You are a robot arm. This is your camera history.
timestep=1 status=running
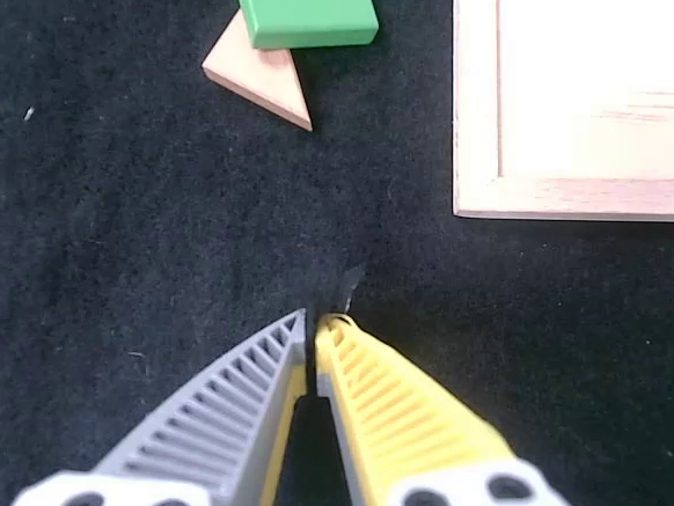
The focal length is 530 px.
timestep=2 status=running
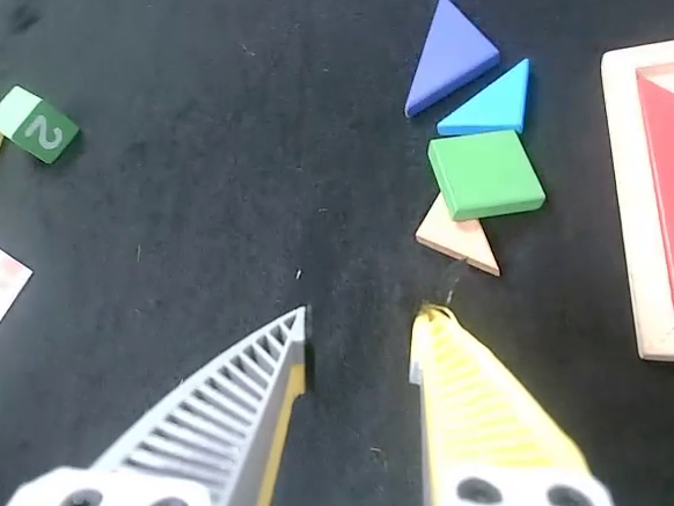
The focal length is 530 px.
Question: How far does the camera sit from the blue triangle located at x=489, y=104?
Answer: 0.208 m.

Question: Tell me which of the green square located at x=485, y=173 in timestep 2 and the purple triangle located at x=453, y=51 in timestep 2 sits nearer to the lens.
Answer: The green square.

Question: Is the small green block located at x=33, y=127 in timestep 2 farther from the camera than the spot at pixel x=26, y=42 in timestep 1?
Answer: Yes.

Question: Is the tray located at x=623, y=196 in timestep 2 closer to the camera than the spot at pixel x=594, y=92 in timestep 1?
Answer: No.

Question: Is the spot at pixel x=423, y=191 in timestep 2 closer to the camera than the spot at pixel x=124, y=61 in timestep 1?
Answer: No.

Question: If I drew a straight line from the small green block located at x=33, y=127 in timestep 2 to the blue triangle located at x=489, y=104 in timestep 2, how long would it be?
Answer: 0.259 m.

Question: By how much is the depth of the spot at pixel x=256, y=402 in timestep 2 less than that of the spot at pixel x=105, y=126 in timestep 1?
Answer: 0.049 m.

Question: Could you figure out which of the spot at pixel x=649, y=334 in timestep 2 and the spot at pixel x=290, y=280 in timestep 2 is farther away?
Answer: The spot at pixel x=290, y=280 in timestep 2.

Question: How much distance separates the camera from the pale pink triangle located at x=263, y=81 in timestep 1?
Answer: 0.137 m.

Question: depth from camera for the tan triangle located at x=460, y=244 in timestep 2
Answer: 0.194 m.

